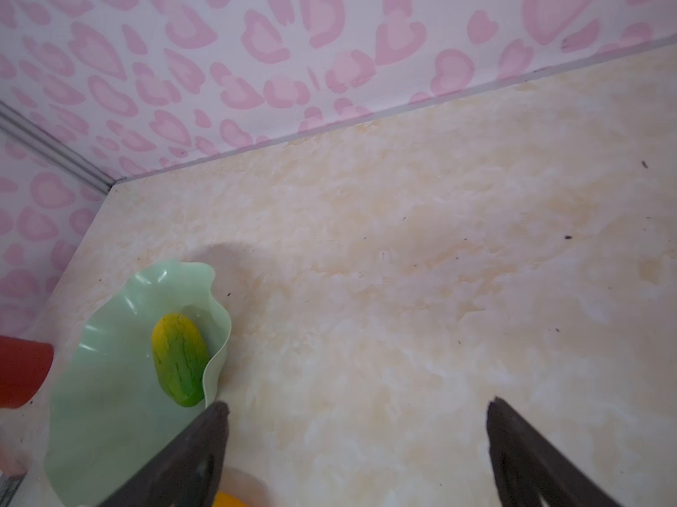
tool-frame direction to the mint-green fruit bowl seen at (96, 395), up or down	down
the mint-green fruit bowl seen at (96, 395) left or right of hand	left
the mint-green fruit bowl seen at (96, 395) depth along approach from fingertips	15.8 centimetres
